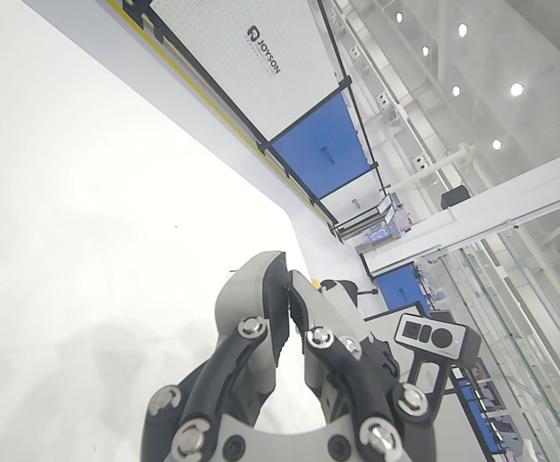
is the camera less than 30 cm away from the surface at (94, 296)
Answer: Yes
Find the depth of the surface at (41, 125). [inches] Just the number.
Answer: 9.1
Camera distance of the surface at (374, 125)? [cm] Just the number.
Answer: 422.2
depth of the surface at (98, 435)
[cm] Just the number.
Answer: 16.8
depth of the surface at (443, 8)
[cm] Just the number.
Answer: 354.7
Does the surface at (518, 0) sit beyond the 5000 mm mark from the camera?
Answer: No
